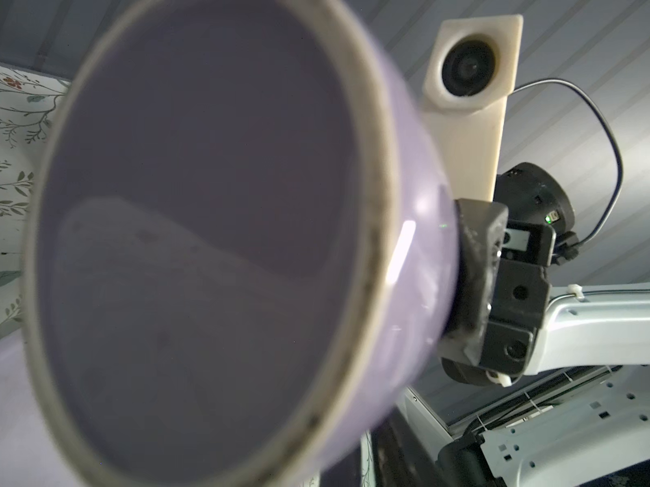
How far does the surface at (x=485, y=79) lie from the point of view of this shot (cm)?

approximately 12.0 cm

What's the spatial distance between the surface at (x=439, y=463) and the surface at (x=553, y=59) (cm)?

approximately 61.4 cm

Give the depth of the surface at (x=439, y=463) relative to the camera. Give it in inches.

approximately 14.4 in

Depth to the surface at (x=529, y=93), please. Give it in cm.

approximately 49.1 cm

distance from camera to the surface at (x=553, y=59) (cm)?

approximately 47.3 cm

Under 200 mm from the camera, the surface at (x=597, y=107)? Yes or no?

no

